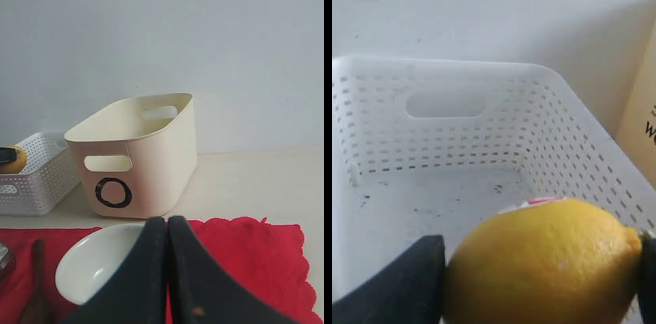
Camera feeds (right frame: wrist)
end effector lateral offset to the yellow lemon seen at (542, 281) = left: 2 mm
